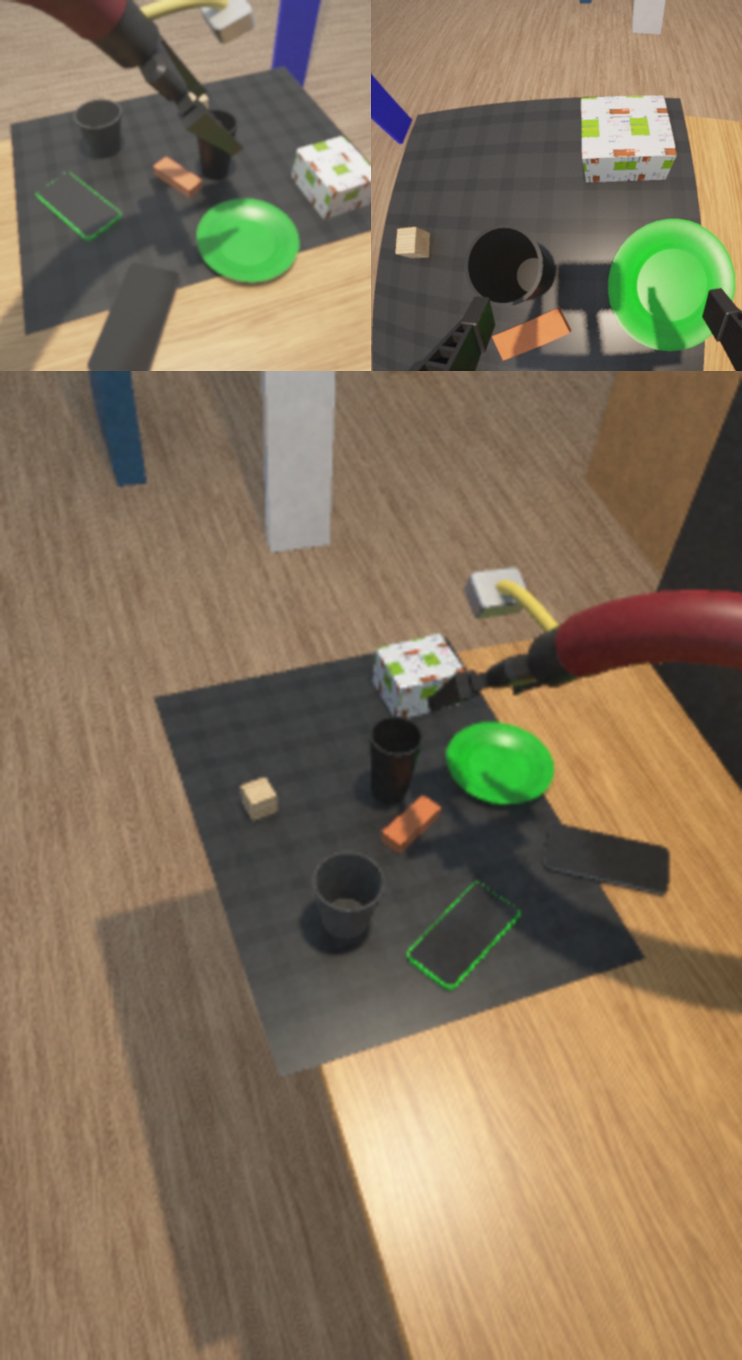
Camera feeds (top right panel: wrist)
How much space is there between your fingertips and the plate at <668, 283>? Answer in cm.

18.5 centimeters.

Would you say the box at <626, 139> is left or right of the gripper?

Right.

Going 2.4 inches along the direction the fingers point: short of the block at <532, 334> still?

Yes.

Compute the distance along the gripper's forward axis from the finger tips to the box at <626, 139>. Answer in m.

0.184 meters.

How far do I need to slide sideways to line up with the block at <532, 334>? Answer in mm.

58 millimeters to the left.

